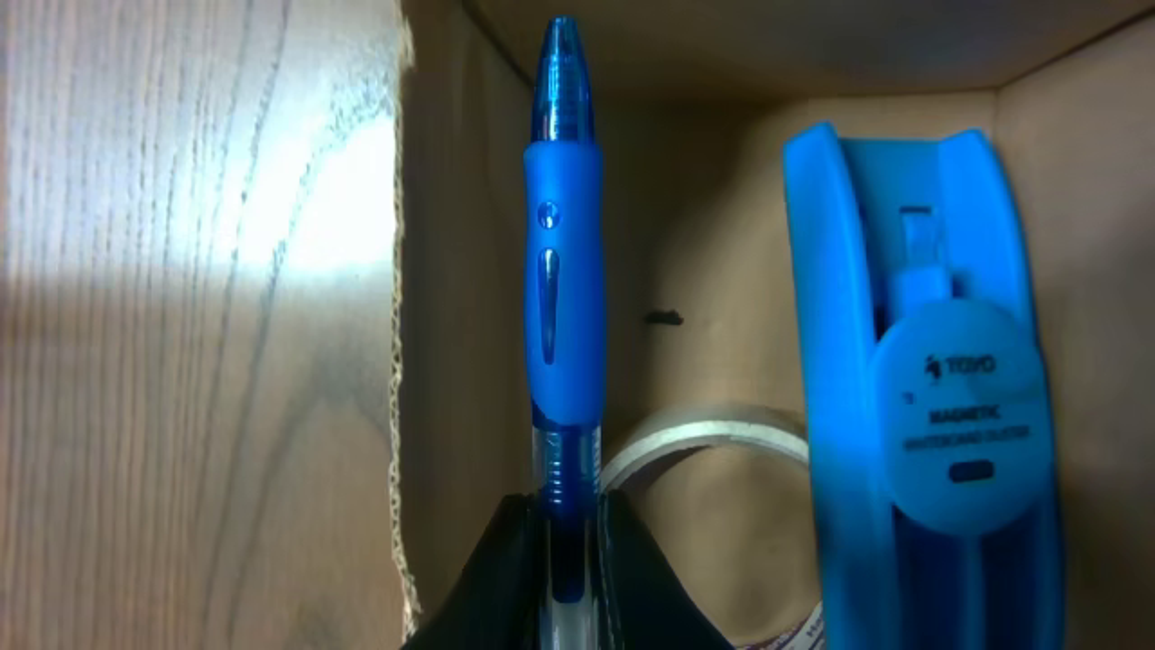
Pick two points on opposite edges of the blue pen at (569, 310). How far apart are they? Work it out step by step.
Actual span ≈ 1.2 cm
Edge pixels: (524, 310), (603, 310)
Apparent span = 603 − 524 = 79 px
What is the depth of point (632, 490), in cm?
19.0
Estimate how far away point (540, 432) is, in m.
0.087
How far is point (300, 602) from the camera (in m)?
0.215
